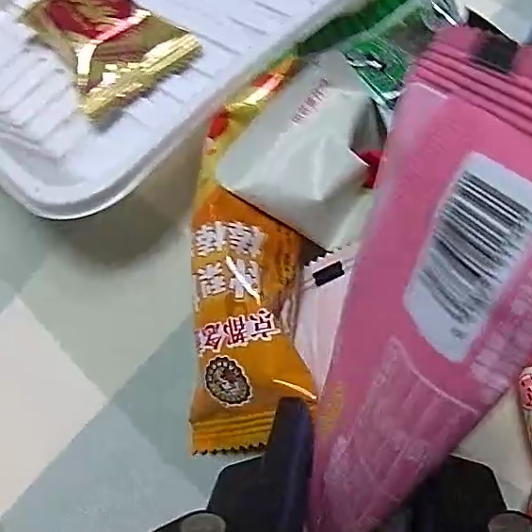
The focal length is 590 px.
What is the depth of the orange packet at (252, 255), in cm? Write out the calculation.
Real size ≈ 2.8 cm
Edges: (192, 259), (301, 252)
Size in the image = sqrt((301 - 192)^2 + (259 - 252)^2) = 109 px
Depth = focal length * real size / size in the image = 590 * 2.8 / 109 = 15.2 cm
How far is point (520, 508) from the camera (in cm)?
13.5
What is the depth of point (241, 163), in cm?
14.7
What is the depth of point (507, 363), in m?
0.07
